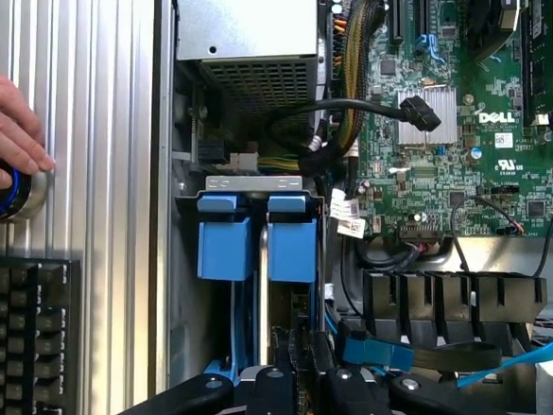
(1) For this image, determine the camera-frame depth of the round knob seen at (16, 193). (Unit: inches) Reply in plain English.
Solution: The camera sees the round knob seen at (16, 193) at a depth of 12.5 in.
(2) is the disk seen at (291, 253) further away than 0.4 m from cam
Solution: no
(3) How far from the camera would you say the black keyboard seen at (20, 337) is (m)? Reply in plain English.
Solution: Relative to the camera, the black keyboard seen at (20, 337) sits at a depth of 0.301 m.
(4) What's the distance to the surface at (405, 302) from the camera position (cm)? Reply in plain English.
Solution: In this image, the depth of the surface at (405, 302) is roughly 21.8 cm.
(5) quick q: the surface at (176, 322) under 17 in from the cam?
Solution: yes
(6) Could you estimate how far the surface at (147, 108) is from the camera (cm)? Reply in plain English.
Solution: The distance from the camera to the surface at (147, 108) is 33.7 cm.
